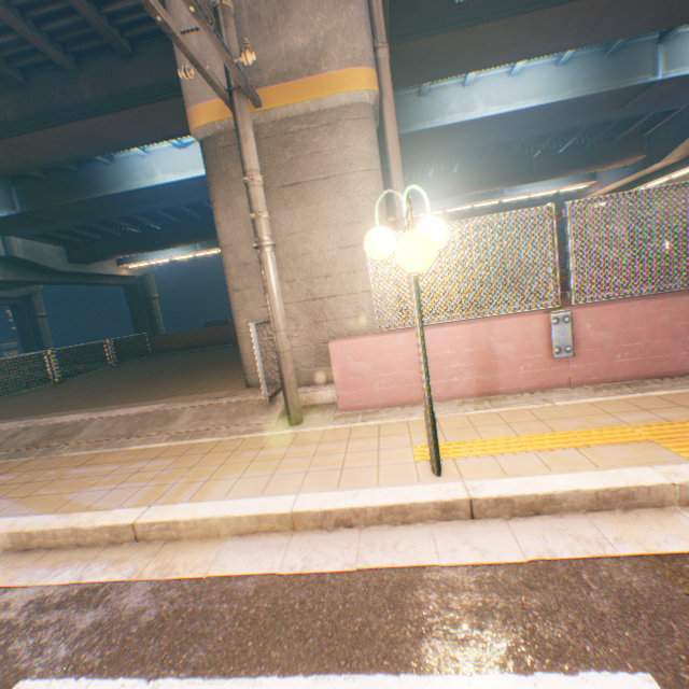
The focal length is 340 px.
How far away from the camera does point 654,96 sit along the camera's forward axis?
563 inches

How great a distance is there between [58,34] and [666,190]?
549 inches

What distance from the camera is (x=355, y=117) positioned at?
220 inches

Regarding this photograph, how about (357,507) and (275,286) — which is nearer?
(357,507)

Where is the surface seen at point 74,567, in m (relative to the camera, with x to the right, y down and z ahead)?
(-2.15, 1.78, 2.74)

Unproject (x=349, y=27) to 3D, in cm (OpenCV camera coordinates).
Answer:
(8, -493, 536)

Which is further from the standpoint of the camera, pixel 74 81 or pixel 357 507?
pixel 74 81

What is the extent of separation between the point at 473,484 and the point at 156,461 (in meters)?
3.57

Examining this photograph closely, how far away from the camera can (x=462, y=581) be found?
2100mm

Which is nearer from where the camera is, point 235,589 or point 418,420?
point 235,589

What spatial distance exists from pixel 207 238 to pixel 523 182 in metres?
24.5

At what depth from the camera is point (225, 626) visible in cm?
204

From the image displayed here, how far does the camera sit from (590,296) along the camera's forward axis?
4.05 m

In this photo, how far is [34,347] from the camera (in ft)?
135

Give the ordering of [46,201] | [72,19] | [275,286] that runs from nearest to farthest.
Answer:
[275,286] < [72,19] < [46,201]

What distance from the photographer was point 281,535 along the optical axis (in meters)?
2.74

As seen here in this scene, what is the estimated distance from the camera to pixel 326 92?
5508 millimetres

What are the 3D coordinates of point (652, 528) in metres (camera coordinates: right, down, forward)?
(2.03, 1.21, 2.27)

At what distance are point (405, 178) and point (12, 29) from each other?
20.4 metres

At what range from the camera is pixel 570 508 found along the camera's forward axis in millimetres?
2488

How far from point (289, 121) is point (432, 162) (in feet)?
64.3

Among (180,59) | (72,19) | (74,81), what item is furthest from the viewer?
(74,81)

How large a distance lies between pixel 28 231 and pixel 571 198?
45.0m
